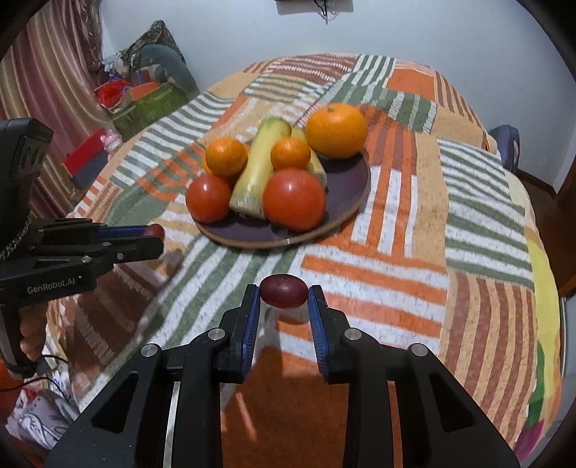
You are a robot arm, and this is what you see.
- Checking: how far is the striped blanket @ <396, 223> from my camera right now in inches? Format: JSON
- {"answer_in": 7.1}
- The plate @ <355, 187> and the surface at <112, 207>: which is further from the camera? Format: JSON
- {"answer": "surface at <112, 207>"}
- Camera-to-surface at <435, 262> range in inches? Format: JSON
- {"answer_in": 5.8}
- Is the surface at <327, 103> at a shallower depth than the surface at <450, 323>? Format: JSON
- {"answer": false}
